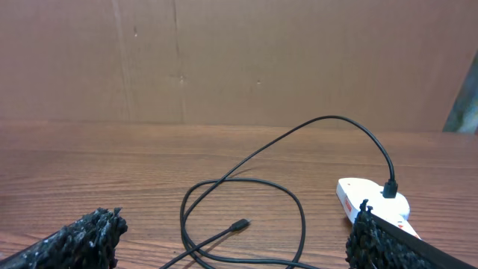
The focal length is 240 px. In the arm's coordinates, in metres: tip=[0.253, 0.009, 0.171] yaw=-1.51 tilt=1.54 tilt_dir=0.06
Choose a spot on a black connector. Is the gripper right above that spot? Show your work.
Black connector: at (390, 187)
Spot straight below the gripper: below the image
Error right in the image ≈ 0.185 m
Error up in the image ≈ 0.161 m
Image right, in the arm's axes = (cos(yaw), sin(yaw)) = (cos(-1.51), sin(-1.51)) = (0.061, -0.998)
Image up, in the arm's axes = (-sin(yaw), cos(yaw)) = (0.998, 0.061)
Move = error right × image right + error up × image up = 0.185 × (0.061, -0.998) + 0.161 × (0.998, 0.061) = (0.172, -0.175) m
Target = tip + move = (0.253, 0.009) + (0.172, -0.175) = (0.425, -0.166) m
Distance to move = √(0.172² + (-0.175)²) = 0.245 m
Lined up (within 0.02 m)? 0.245 ≥ 0.02, so no
